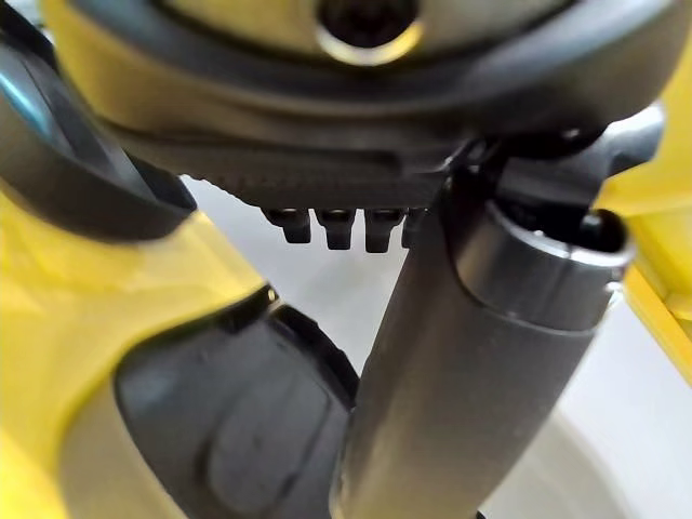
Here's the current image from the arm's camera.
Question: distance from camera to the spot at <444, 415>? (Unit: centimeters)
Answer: about 6.9 cm

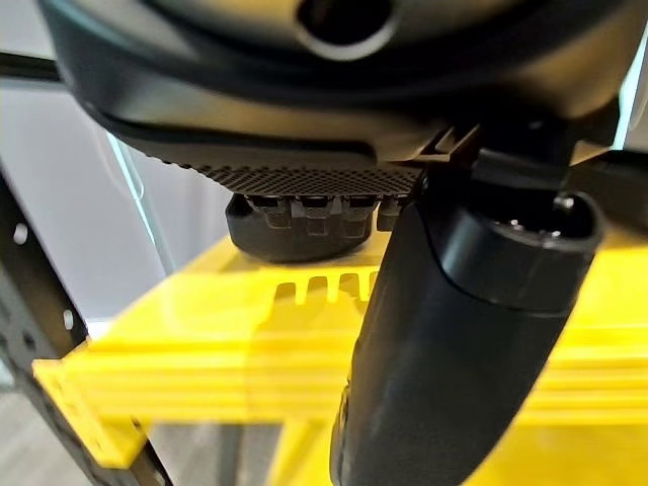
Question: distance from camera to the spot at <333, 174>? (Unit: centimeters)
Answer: about 7.8 cm

